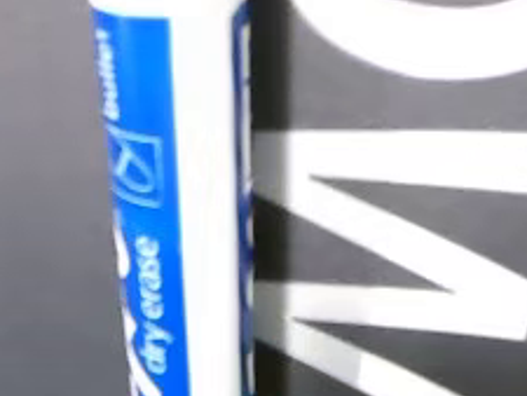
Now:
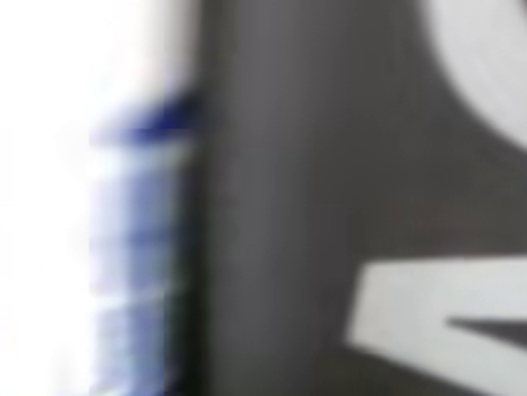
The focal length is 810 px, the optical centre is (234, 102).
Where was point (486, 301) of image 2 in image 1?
[334, 164]
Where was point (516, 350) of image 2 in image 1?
[360, 203]
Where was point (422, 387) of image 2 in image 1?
[300, 227]
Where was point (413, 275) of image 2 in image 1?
[285, 140]
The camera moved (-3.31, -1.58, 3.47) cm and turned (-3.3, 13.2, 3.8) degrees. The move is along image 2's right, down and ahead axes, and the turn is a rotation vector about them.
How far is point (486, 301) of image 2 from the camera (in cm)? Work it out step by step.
In image 1: (334, 164)
Lens distortion: small
Corrected for the turn = (334, 164) rotated by (3.3, -13.2, -3.8) degrees = (149, 116)
Shift in x = 149 − 486 = -337 px
Pixels from centre = 149 − 234 = -85 px
Depth = (focal length × move right − pixels from centre × move ahead) / shift = (810 × (-3.31) − (-85) × 3.47) / (-337) = (-2681.1 − (-294.95)) / (-337) = -2386.15 / (-337) = 7.1 cm
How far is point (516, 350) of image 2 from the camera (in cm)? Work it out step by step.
In image 1: (360, 203)
Lens distortion: small
Corrected for the turn = (360, 203) rotated by (3.3, -13.2, -3.8) degrees = (177, 153)
Shift in x = 177 − 516 = -339 px
Pixels from centre = 177 − 234 = -57 px
Depth = (focal length × move right − pixels from centre × move ahead) / shift = (810 × (-3.31) − (-57) × 3.47) / (-339) = (-2681.1 − (-197.79)) / (-339) = -2483.31 / (-339) = 7.3 cm
